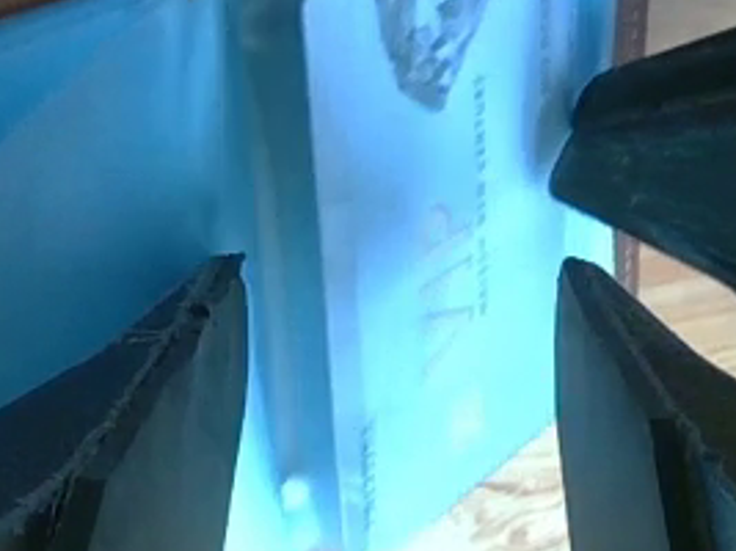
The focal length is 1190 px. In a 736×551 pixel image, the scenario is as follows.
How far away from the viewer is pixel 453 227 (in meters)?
0.169

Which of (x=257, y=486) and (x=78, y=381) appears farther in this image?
(x=257, y=486)

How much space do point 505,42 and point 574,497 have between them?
65 mm

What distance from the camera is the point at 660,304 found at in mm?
247

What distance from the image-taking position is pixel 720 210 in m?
0.168

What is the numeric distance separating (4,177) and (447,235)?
66mm

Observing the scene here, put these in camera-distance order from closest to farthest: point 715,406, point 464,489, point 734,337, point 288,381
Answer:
point 715,406, point 288,381, point 464,489, point 734,337

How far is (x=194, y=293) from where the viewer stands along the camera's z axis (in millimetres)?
128

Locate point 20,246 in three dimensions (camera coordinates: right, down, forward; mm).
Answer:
(-37, -3, 129)

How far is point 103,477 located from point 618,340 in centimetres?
5.1

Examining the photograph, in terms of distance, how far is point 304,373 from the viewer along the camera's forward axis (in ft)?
0.534

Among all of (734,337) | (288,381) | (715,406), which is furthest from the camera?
(734,337)

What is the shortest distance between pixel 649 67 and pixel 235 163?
0.068m

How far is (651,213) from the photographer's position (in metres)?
0.173

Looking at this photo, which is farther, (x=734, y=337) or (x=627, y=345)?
(x=734, y=337)

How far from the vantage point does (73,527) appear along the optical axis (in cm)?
7.5

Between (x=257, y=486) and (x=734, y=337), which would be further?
(x=734, y=337)

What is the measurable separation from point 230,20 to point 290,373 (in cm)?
5.0

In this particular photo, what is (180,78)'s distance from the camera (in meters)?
0.137

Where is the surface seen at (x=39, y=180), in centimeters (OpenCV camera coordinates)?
(-3.5, -1.0, 12.8)

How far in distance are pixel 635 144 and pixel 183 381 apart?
84mm

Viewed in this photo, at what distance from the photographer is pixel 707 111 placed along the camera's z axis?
0.524 ft

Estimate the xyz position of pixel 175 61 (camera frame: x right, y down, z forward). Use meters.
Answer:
(-0.022, -0.025, 0.135)
